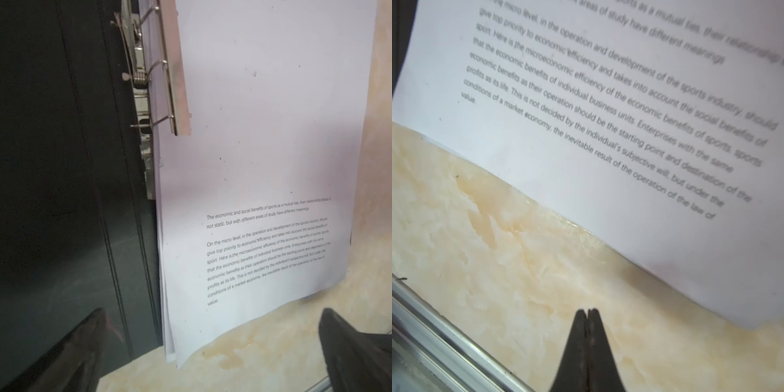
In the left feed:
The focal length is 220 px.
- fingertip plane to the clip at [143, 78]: 78 mm
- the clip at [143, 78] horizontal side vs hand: left
